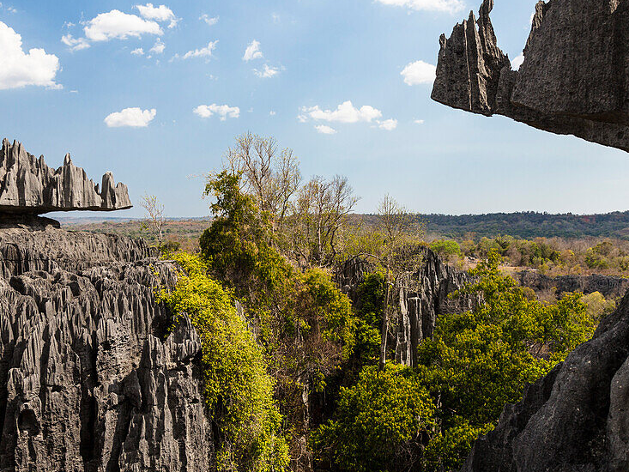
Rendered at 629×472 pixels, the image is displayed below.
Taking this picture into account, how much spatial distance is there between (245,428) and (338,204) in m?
22.1

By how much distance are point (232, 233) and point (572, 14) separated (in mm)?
12249

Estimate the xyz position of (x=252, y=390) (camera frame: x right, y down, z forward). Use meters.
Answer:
(-1.51, 3.77, 11.30)

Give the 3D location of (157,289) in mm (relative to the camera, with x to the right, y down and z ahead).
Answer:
(-3828, 1319, 11340)

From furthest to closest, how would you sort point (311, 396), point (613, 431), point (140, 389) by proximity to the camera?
point (311, 396) → point (140, 389) → point (613, 431)

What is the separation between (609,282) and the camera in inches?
1972

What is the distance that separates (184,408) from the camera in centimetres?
1002

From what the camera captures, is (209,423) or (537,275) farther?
(537,275)

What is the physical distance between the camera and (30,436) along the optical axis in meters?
8.64

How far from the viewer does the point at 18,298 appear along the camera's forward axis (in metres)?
9.69

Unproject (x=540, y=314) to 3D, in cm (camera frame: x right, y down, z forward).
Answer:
(831, 292, 1736)

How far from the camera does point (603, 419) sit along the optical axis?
5892 millimetres

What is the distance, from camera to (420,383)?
51.4 feet

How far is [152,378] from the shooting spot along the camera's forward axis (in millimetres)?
9857

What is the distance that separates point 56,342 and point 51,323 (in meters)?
0.40

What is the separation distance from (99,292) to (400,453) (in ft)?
31.4

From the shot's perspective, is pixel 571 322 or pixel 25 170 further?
pixel 571 322

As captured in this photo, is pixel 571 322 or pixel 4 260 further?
pixel 571 322

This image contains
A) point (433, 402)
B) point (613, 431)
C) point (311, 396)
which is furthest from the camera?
point (311, 396)

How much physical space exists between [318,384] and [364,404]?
14.0 ft

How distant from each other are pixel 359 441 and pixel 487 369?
456 centimetres

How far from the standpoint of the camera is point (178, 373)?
10185 mm

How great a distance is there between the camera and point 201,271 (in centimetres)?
1421
